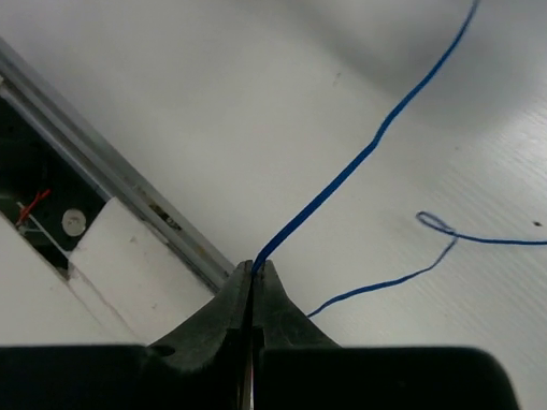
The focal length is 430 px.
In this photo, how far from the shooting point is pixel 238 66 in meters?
0.391

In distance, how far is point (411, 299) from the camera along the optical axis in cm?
34.0

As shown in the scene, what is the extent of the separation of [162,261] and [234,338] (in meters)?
0.349

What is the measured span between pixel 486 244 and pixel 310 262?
140 millimetres

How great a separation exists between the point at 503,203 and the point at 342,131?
5.38 inches

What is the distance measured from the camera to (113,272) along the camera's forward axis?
0.432m

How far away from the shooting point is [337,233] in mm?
360

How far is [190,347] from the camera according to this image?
0.243 ft

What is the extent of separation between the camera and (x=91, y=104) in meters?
0.445

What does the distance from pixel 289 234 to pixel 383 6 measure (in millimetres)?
203

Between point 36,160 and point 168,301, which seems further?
point 36,160

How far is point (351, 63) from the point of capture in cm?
35.7

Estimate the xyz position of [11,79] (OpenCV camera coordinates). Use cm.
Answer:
(-29.9, -14.3, 48.1)

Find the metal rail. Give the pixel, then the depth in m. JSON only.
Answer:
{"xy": [87, 146], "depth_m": 0.447}

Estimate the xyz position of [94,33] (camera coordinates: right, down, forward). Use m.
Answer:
(-0.188, -0.179, 0.444)

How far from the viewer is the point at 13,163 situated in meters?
0.412

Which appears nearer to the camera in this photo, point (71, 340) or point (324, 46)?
point (324, 46)

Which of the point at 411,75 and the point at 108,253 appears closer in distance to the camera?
the point at 411,75
